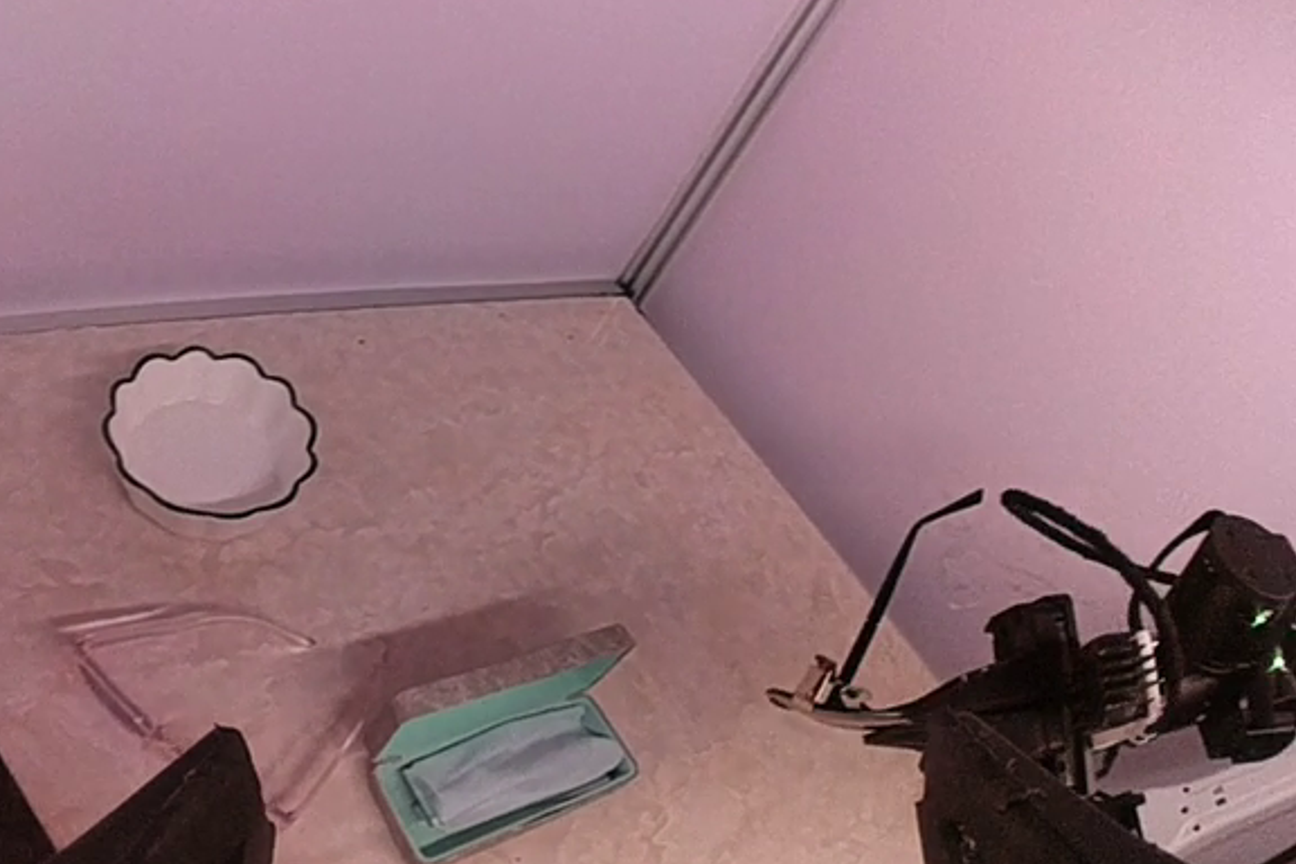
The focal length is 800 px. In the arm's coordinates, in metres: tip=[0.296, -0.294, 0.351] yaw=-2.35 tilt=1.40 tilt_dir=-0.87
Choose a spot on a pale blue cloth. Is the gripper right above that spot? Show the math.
Pale blue cloth: at (527, 761)
Where the gripper would land: below the picture
Error right in the picture ≈ 0.126 m
Error up in the picture ≈ 0.163 m
Picture right, in the arm's axes = (cos(yaw), sin(yaw)) = (cos(-2.35), sin(-2.35)) = (-0.703, -0.711)
Picture up, in the arm's axes = (-sin(yaw), cos(yaw)) = (0.711, -0.703)
Move = error right × picture right + error up × picture up = 0.126 × (-0.703, -0.711) + 0.163 × (0.711, -0.703) = (0.027, -0.204) m
Goal = tip + move = (0.296, -0.294) + (0.027, -0.204) = (0.323, -0.498) m
Length of the move = √(0.027² + (-0.204)²) = 0.206 m
Lined up (within 0.02 m)? 0.206 ≥ 0.02, so no
